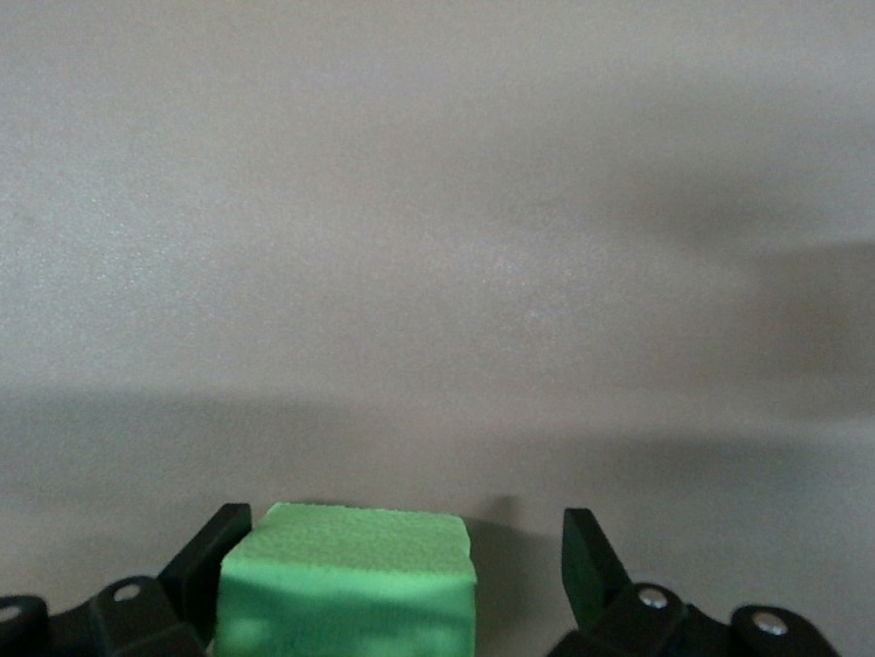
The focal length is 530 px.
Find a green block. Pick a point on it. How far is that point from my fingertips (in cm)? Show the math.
Where the fingertips would meet: at (408, 535), depth ≈ 16.4 cm
Green block: at (326, 581), depth ≈ 11.7 cm
Forward = object depth - fingertip depth = 11.7 - 16.4 = -4.7 cm
Right of the fingertips ≈ -1.5 cm
Down from the fingertips ≈ -0.7 cm
Distance = √(forward² + right² + down²) = √((-4.7)² + (-1.5)² + (-0.7)²) = 5.0 cm
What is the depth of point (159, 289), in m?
0.171
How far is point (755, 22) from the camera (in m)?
0.193
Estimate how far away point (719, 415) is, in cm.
18.6
